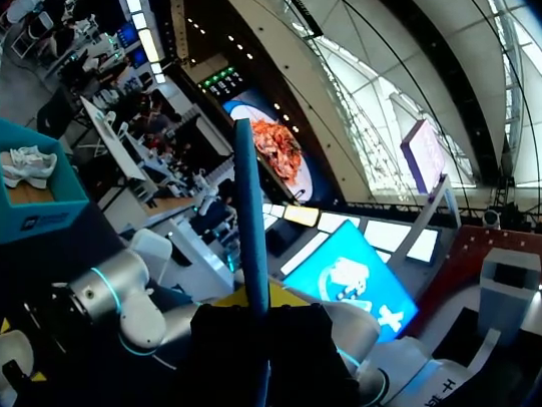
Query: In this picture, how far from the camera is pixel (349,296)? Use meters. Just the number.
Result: 1.296
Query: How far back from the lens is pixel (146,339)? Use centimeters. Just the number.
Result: 28.3
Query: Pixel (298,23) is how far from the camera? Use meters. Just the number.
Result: 4.030
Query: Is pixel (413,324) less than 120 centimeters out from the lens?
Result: No.
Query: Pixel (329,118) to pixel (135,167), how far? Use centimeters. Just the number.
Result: 514.8
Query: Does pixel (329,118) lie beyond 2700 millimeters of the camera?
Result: Yes.
